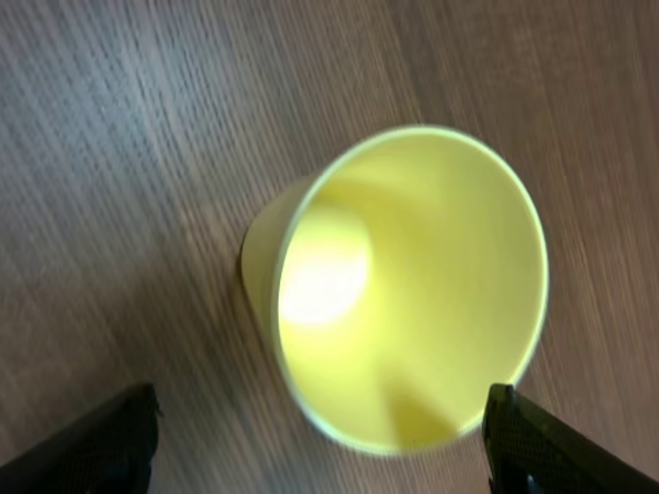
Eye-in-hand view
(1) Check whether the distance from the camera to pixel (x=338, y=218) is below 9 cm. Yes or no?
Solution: no
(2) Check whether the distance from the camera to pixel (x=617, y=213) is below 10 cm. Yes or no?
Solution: no
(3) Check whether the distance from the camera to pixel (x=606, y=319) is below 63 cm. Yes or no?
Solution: yes
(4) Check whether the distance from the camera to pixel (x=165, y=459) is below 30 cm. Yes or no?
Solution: yes
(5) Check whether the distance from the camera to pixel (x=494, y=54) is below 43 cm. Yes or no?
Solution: yes
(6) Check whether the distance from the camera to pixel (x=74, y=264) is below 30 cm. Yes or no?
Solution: yes
